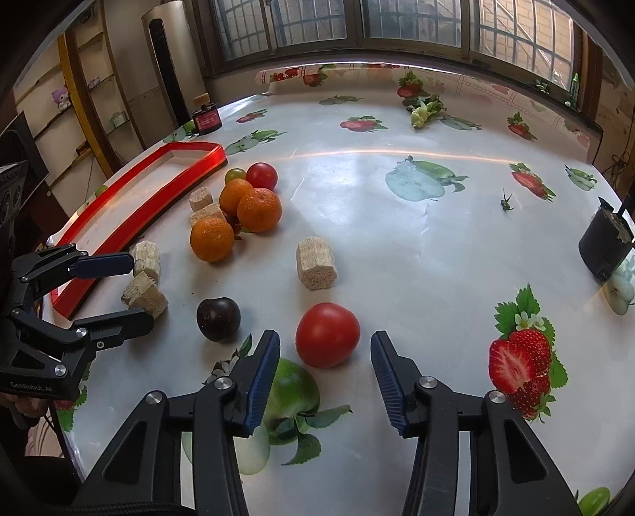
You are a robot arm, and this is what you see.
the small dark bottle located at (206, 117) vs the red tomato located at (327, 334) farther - the small dark bottle
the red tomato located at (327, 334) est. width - 3.0 centimetres
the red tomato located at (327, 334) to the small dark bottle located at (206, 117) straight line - 51.7 centimetres
